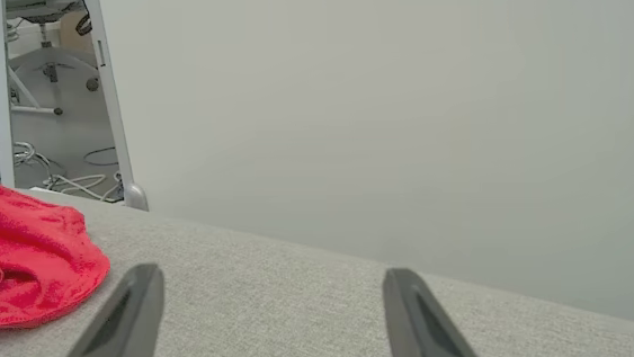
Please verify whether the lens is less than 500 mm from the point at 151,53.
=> No
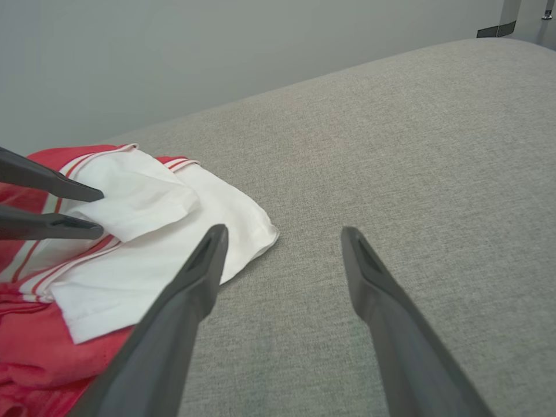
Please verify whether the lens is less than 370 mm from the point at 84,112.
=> No
